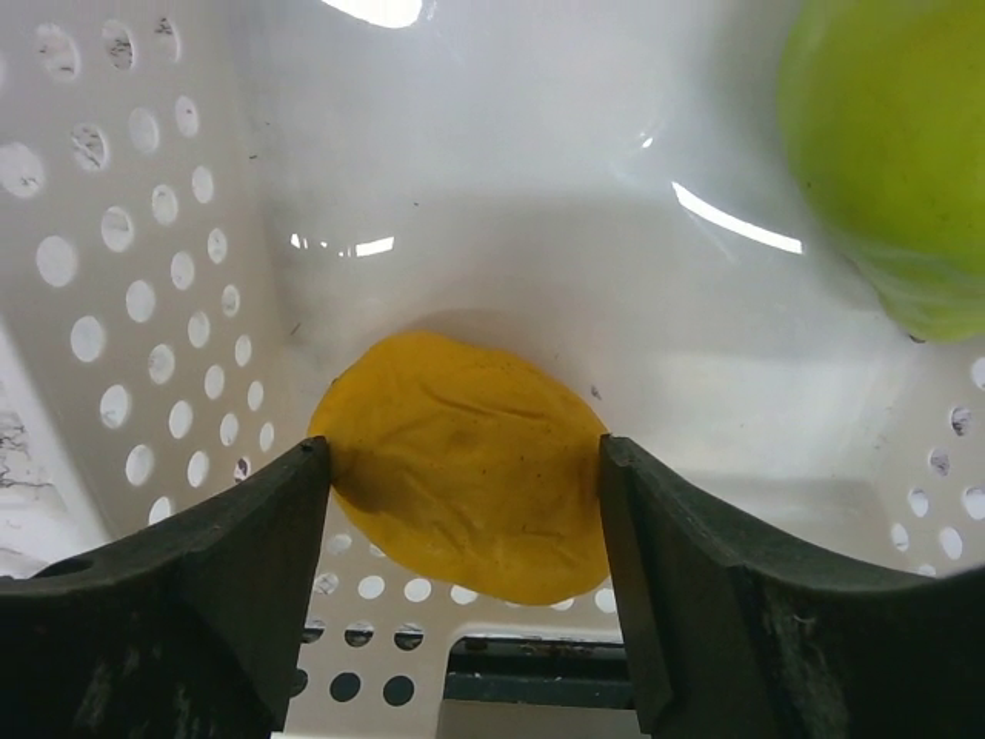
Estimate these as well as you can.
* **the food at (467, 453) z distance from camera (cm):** 14.2
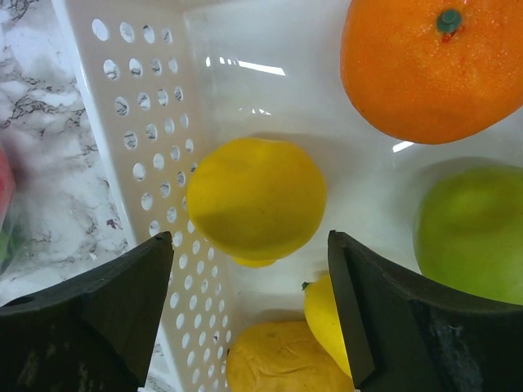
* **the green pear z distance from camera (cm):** 13.6
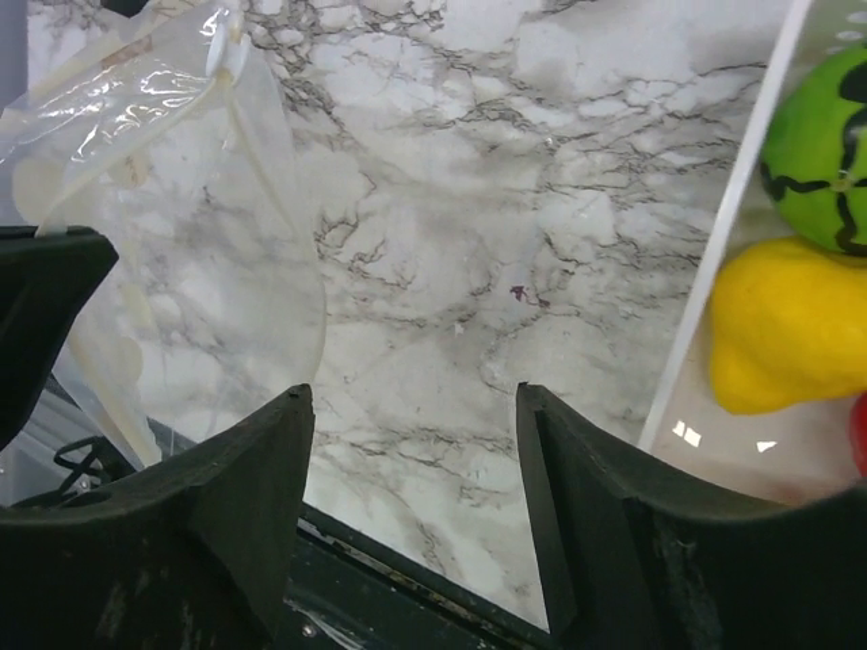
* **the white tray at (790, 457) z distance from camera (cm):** 26.3
